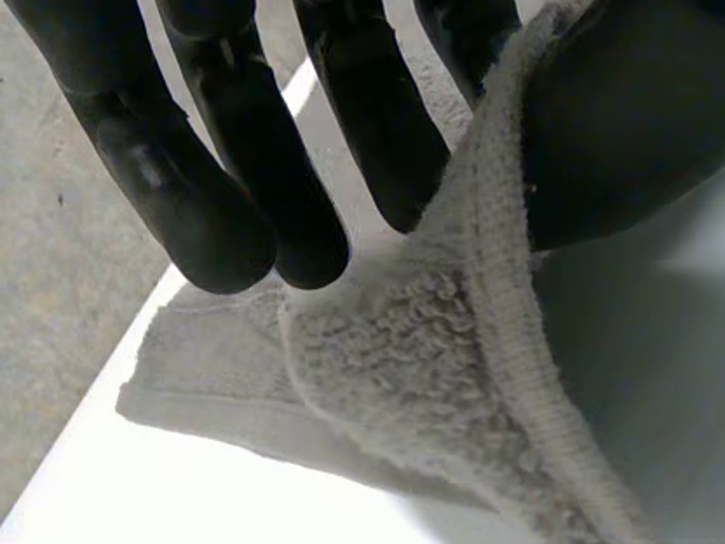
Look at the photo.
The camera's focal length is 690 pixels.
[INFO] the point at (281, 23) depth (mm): 650
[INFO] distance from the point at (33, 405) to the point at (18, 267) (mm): 112
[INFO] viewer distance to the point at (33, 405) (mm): 571
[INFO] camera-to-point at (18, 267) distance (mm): 562
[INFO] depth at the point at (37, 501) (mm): 511
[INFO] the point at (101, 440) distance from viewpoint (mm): 464
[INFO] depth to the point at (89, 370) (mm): 588
